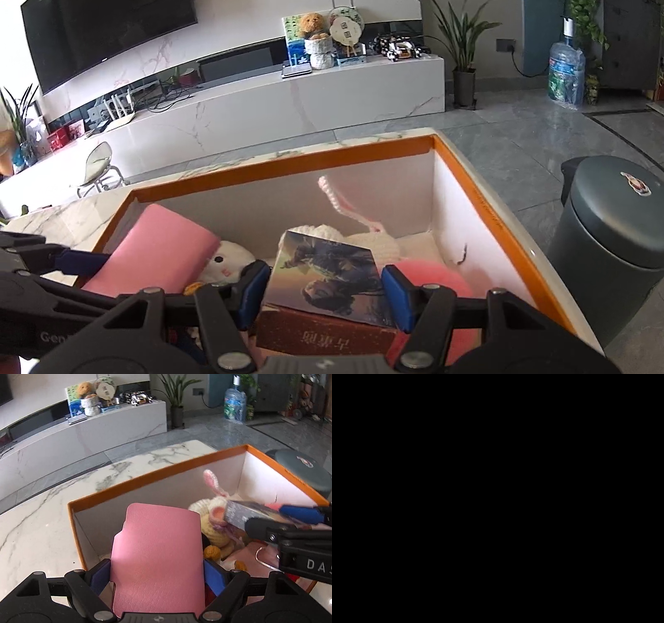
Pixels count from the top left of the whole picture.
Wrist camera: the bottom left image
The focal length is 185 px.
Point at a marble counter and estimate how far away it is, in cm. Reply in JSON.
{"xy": [21, 513], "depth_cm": 36.4}
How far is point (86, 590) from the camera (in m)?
0.078
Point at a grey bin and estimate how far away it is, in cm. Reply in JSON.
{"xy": [306, 467], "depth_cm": 43.6}
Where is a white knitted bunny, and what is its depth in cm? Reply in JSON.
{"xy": [214, 516], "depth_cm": 21.8}
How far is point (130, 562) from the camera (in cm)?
13.5
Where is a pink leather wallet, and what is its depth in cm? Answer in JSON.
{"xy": [157, 556], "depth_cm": 13.8}
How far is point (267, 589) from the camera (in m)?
0.071
